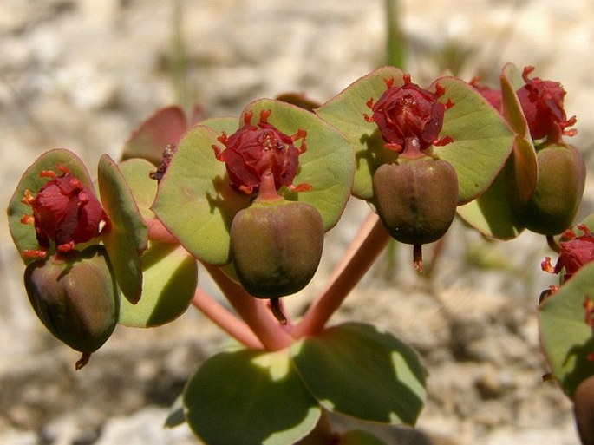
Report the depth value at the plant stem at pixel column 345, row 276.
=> around 8.0 centimeters
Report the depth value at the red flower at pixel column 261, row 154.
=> around 6.7 centimeters
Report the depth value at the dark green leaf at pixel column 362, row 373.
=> around 8.0 centimeters
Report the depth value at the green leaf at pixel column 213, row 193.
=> around 7.0 centimeters
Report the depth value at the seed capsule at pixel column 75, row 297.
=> around 6.6 centimeters
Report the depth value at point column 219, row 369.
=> around 8.2 centimeters
